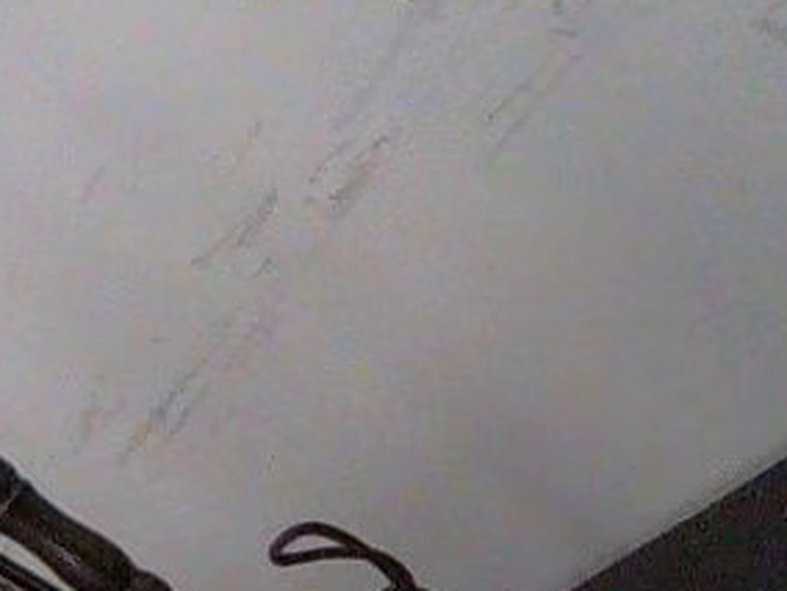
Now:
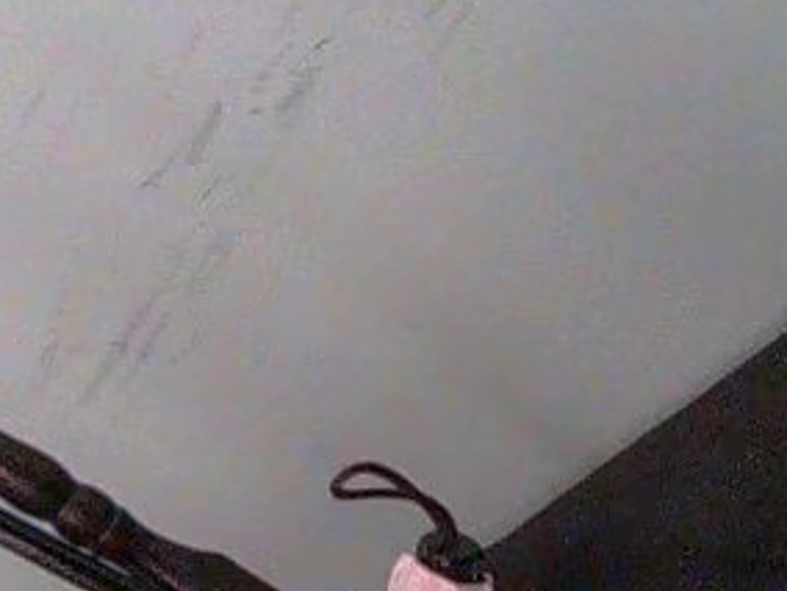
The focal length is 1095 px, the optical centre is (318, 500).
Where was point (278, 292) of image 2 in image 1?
[318, 373]
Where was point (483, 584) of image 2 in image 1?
moved
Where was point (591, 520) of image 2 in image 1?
out of view
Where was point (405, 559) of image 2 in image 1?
moved
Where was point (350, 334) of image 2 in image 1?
[385, 416]
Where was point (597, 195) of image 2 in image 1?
[636, 300]
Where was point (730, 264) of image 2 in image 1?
[761, 373]
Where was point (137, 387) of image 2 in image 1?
[170, 454]
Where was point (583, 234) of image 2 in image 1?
[620, 335]
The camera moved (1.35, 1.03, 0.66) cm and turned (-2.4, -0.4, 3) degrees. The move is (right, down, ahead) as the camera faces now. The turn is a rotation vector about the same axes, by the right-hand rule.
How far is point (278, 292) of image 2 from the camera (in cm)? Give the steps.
In image 1: (318, 373)
Lens distortion: small
Without the rotation = (318, 373) rotated by (2.4, 0.4, -3) degrees = (318, 326)
Parallax in x = 318 − 278 = 40 px
Pixels from centre = 318 − 318 = 0 px
Depth = (focal length × move right − pixels from centre × move ahead) ÷ parallax = (1095 × 1.35 − 0 × 0.66) ÷ 40 = (1478.25 − 0) ÷ 40 = 1478.25 ÷ 40 = 37.0 cm
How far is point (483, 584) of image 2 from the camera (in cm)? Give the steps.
In image 1: it moved, so can't triangulate
Estimated depth ≈ 13.7 cm
